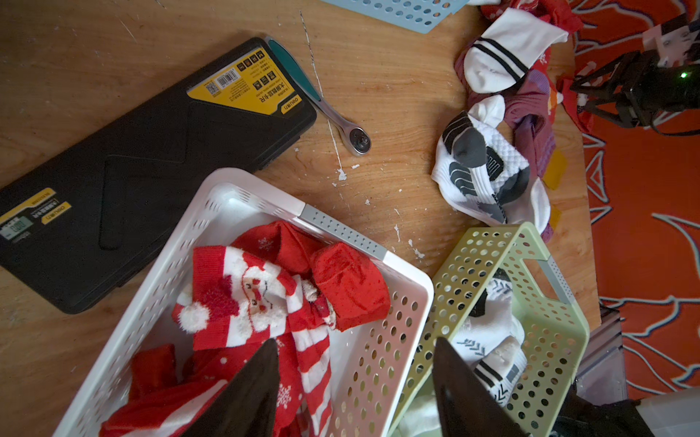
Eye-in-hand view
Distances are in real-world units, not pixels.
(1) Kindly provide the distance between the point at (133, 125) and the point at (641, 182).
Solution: That's roughly 82.1 cm.
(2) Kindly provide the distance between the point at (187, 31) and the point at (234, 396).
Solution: That's roughly 28.4 cm.
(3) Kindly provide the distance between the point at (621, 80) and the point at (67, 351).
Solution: That's roughly 75.0 cm.
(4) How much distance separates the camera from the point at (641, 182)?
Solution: Looks like 50.0 cm.
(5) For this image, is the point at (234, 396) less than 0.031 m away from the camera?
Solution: Nope.
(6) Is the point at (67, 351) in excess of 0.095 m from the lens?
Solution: Yep.
